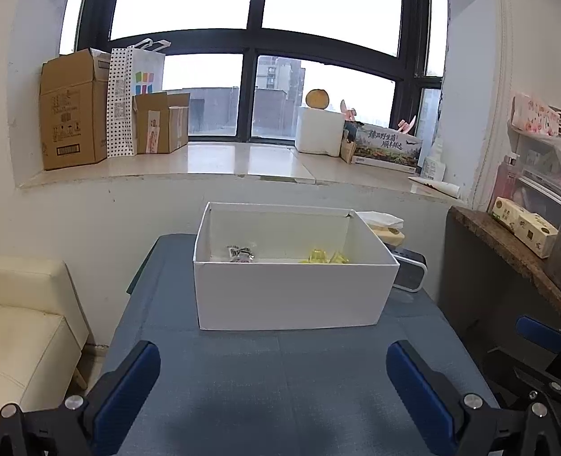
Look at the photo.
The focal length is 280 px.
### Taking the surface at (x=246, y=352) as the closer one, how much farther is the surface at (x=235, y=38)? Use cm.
60.3 cm.

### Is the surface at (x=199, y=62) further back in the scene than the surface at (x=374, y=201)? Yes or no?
Yes.

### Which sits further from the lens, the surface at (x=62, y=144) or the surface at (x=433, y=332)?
The surface at (x=62, y=144).

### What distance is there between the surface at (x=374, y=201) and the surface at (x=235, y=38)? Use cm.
87.8 cm.

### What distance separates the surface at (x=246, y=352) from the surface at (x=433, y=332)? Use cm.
32.8 cm.

